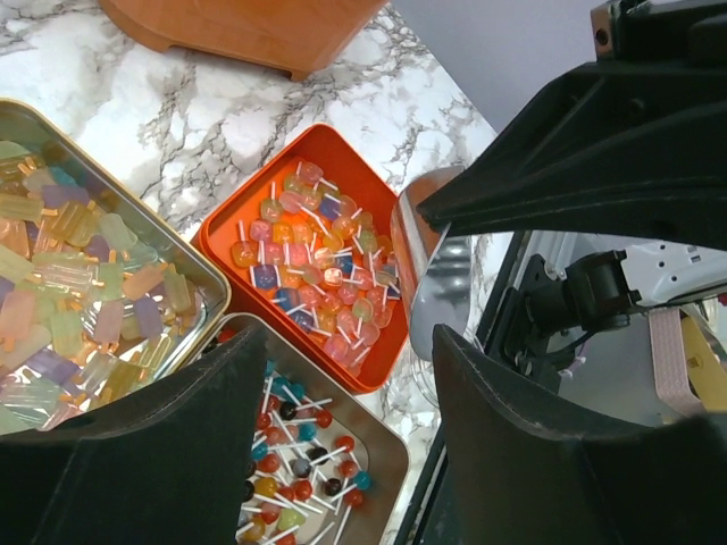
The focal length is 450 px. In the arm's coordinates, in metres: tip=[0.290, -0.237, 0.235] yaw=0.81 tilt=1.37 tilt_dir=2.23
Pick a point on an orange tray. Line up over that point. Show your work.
Orange tray: pixel (322, 147)
Going straight down, the gripper lands at: (179, 414)
Error right in the image ≈ 0.080 m
Error up in the image ≈ 0.251 m
Image right, in the arm's axes = (cos(yaw), sin(yaw)) = (cos(0.81), sin(0.81)) = (0.689, 0.724)
Image up, in the arm's axes = (-sin(yaw), cos(yaw)) = (-0.724, 0.689)
Move = error right × image right + error up × image up = 0.080 × (0.689, 0.724) + 0.251 × (-0.724, 0.689) = (-0.127, 0.231) m
New position = tip + move = (0.290, -0.237) + (-0.127, 0.231) = (0.163, -0.006) m
Length of the move = √((-0.127)² + 0.231²) = 0.264 m
Lined up to begin with (within 0.02 m)? 0.264 ≥ 0.02, so no
